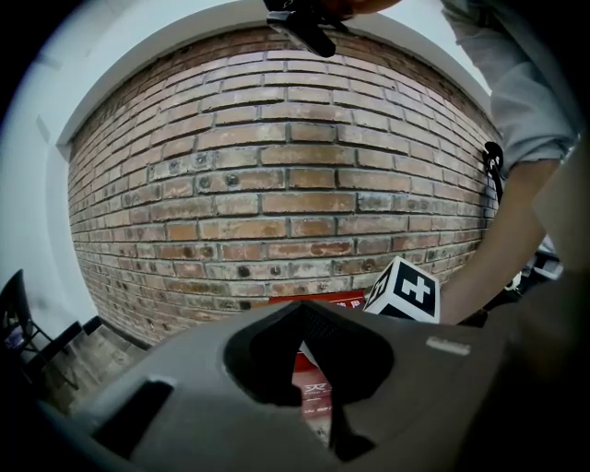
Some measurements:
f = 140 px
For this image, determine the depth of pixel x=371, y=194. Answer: 34 cm
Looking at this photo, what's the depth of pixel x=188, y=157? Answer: 29 cm
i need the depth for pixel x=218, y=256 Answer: 34 cm
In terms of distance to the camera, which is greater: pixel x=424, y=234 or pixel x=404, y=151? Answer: Pixel x=424, y=234
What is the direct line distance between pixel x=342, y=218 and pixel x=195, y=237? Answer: 40 cm
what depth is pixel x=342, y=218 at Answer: 34 cm
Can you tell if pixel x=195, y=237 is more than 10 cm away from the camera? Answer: Yes
